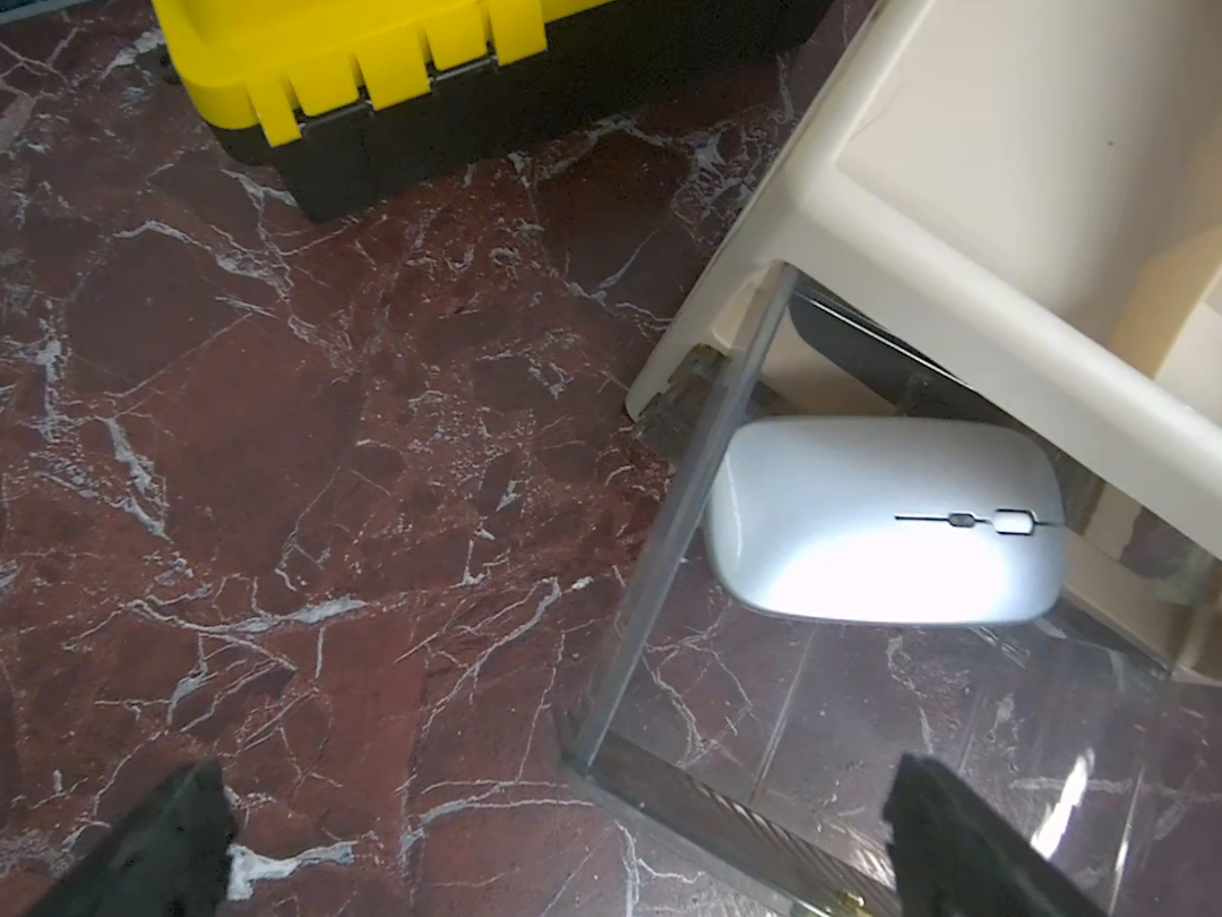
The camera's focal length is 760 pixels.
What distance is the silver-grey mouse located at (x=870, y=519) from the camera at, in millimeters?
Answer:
216mm
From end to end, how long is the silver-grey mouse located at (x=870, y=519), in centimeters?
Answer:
10.3cm
